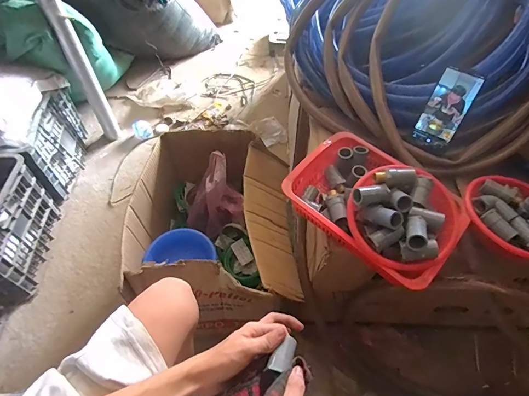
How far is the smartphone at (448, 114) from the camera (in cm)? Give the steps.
Edges: (465, 72), (424, 147)
True size across the line of sight ≈ 16.5 cm
Size in the image = √((465 − 424)² + (147 − 72)²) = 85 px
Focal length ≈ 340 px
Distance = focal length × true size ÷ size in the image = 340 × 16.5 ÷ 85 = 66.0 cm
